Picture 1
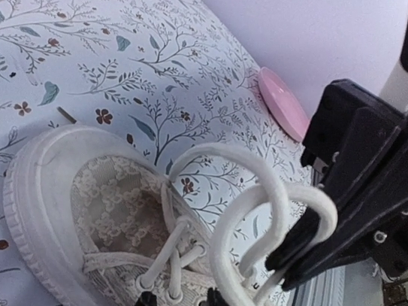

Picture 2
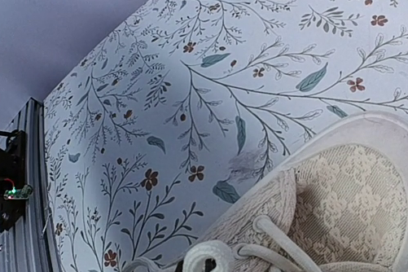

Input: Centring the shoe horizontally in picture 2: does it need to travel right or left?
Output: left
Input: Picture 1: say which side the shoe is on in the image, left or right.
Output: left
